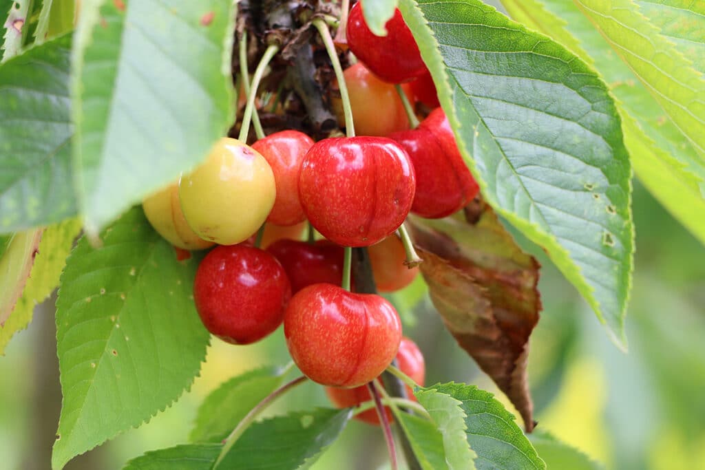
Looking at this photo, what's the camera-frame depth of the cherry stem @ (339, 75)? 8.6 in
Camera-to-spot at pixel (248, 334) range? 8.9 in
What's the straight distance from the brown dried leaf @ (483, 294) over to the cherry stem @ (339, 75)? 2.4 in
